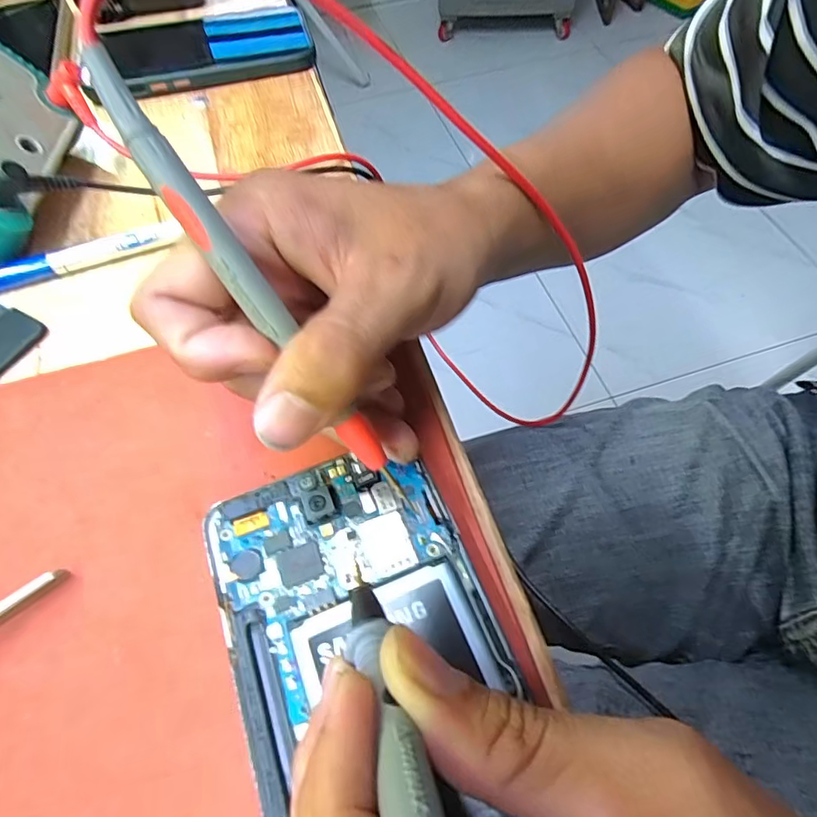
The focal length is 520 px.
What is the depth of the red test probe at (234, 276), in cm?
14.8
